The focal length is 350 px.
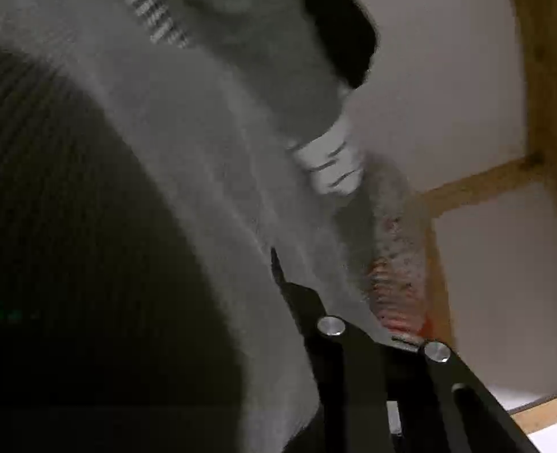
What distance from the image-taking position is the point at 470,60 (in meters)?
1.18

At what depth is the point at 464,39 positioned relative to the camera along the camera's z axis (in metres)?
1.11

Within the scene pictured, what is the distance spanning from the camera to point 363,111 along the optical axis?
4.555 ft

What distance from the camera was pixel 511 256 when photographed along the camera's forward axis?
1.35 meters

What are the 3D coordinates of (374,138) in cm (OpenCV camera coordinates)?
(43.6, -37.7, 149.2)

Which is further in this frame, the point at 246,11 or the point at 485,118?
the point at 485,118

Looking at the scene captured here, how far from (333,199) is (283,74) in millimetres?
298

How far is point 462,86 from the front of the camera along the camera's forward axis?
50.03 inches

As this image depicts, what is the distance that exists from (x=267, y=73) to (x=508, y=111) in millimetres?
1422

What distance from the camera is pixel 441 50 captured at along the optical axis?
1.16m

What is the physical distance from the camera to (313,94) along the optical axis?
54.7 cm

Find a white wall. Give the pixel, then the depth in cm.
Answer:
[424, 26], 109.6 cm

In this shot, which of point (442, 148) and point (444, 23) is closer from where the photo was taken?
point (444, 23)

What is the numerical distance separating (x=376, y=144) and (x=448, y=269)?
2.208 ft

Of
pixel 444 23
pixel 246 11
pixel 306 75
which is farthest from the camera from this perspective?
pixel 444 23

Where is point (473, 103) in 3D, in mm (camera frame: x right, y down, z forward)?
(895, -501, 1328)

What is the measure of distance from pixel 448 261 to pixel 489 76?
0.84 metres

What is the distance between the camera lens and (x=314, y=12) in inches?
20.19

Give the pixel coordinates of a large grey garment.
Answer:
(120,95)
